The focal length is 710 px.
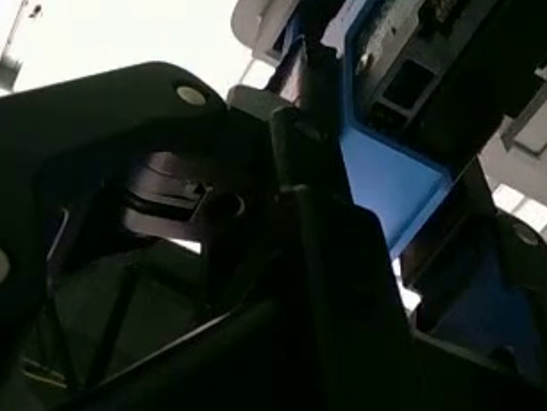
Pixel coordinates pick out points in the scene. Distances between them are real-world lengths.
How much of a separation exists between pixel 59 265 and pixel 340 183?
0.132 feet

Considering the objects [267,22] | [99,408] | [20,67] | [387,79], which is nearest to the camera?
[99,408]

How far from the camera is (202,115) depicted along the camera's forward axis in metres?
0.11

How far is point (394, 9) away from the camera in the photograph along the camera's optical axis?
0.12 m

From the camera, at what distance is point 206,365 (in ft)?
0.24

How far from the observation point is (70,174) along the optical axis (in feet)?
0.29

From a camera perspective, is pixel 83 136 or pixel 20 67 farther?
pixel 20 67

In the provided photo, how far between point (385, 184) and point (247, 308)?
45 mm

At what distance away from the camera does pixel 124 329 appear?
1408 mm

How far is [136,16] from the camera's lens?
0.901 ft

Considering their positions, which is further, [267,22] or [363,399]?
[267,22]

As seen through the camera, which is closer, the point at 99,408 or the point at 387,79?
the point at 99,408

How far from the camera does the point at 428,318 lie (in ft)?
0.41

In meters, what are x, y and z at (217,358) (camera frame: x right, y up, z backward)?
(-0.006, -0.016, -0.076)

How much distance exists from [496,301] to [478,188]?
0.110ft

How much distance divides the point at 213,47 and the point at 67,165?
20.1 cm

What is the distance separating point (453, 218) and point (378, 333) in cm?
5.8

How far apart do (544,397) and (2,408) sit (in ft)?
0.20

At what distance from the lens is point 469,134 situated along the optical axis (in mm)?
114

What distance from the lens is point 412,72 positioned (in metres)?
0.11

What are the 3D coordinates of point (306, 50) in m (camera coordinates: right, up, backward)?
(0.007, 0.032, -0.145)

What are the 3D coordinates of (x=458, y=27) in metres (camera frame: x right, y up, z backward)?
(0.028, 0.027, -0.106)

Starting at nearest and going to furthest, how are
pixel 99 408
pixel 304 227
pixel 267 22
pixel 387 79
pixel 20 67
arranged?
pixel 99 408
pixel 304 227
pixel 387 79
pixel 267 22
pixel 20 67
